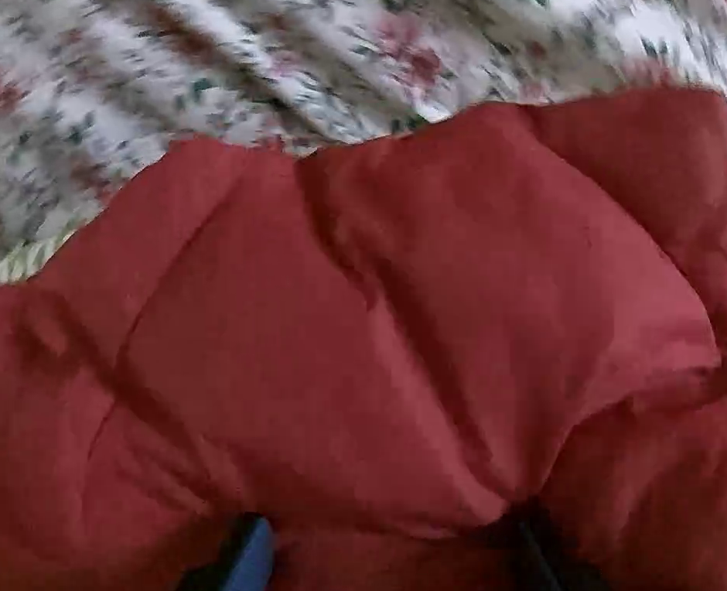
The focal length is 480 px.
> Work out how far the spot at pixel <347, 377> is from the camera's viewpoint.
9.9 cm.
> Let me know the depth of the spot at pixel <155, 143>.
27.7 cm.
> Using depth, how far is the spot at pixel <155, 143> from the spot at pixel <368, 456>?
26.4 cm.
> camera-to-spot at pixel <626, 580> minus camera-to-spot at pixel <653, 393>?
-2.0 cm.
